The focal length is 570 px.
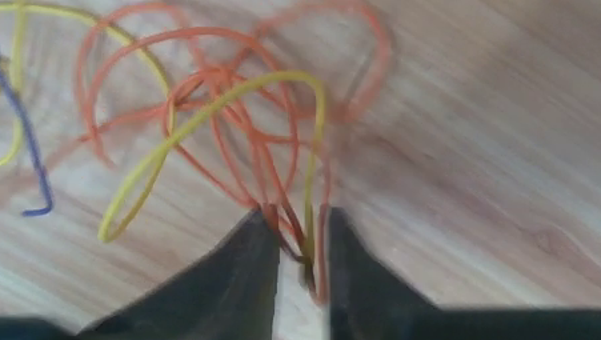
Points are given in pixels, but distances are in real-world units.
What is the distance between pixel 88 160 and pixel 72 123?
0.014 metres

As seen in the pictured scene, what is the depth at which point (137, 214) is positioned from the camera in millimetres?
202

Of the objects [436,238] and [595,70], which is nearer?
[595,70]

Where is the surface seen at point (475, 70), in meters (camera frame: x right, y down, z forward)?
(0.043, -0.025, 0.138)

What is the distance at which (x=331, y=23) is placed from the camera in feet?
0.467

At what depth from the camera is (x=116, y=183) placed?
19.7cm

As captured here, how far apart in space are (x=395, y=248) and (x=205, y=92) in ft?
0.242

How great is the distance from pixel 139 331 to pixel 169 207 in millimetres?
127

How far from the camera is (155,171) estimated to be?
0.188 m

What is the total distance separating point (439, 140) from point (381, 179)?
2.1cm

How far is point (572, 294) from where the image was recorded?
0.545ft

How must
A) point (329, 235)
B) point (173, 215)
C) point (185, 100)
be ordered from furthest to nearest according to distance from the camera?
point (173, 215) > point (185, 100) > point (329, 235)

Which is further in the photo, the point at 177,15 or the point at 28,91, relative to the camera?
the point at 28,91

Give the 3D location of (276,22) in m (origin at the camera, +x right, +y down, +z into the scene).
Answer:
(-0.006, -0.038, 0.147)

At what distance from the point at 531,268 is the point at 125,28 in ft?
0.444

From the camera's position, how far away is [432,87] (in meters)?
0.144

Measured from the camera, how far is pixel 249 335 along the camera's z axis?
9.5cm

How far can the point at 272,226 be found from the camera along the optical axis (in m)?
0.130

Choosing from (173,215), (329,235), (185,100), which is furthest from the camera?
(173,215)

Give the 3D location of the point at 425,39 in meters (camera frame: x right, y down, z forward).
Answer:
(0.031, -0.032, 0.137)

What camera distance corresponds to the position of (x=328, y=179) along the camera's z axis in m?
0.169

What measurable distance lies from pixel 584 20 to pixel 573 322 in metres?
0.111

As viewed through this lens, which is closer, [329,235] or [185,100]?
[329,235]
